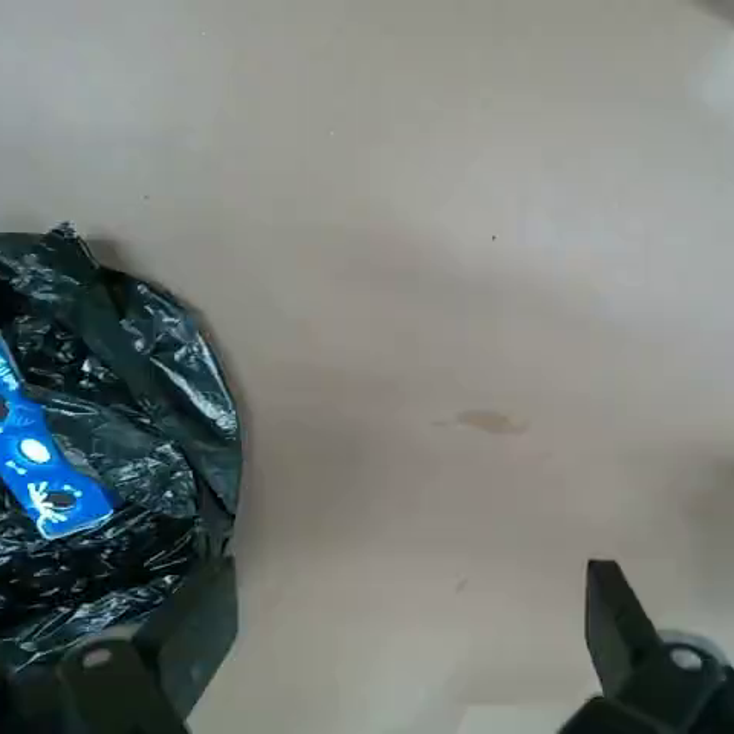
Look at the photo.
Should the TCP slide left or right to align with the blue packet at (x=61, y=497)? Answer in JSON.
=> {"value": "left"}
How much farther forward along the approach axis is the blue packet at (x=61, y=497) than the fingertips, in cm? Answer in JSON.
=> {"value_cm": 28.8}
